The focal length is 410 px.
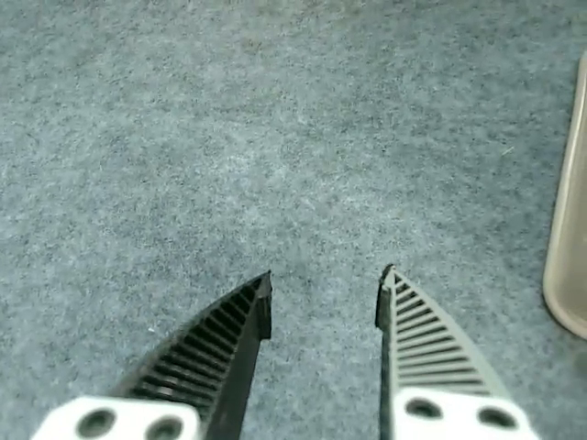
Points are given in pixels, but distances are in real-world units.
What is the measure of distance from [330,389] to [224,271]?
0.07 metres

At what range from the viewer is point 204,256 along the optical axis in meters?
0.19

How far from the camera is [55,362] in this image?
0.19 meters

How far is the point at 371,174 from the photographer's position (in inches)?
7.56

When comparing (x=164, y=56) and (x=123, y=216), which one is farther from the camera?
(x=164, y=56)

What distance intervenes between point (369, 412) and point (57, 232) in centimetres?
17.4

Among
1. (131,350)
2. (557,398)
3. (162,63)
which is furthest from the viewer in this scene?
(162,63)

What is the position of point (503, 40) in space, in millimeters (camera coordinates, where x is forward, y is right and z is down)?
(206, 105, -89)

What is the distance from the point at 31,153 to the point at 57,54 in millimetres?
76

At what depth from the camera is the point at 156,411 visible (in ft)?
0.24

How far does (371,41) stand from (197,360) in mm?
192

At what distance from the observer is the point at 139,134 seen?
23.0 cm

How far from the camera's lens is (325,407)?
0.16 metres

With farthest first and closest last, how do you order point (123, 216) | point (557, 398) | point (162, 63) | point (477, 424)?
point (162, 63), point (123, 216), point (557, 398), point (477, 424)

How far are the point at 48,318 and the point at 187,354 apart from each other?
5.44 inches

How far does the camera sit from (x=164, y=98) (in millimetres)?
236

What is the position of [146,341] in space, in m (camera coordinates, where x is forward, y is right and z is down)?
(0.182, -0.064, 0.053)

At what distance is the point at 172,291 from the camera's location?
0.19m

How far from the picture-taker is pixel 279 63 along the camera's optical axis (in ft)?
0.75

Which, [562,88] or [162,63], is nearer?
[562,88]

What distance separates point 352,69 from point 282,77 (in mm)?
38

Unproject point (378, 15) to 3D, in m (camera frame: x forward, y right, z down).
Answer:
(0.229, 0.047, -0.113)

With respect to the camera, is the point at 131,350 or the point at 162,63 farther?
the point at 162,63
